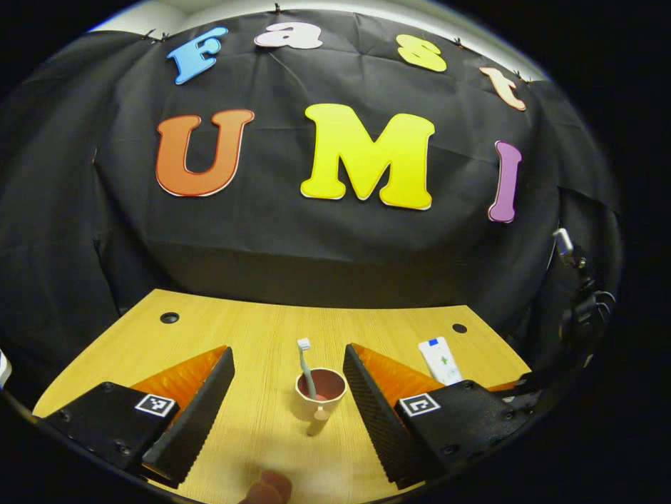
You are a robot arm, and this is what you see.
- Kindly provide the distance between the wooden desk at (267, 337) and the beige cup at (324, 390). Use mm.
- 203 millimeters
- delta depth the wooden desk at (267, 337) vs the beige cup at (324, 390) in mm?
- 156 millimeters
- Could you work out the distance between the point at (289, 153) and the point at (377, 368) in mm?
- 523 millimeters
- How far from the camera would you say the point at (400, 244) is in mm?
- 576 millimeters
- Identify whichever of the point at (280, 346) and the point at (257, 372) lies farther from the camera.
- The point at (280, 346)
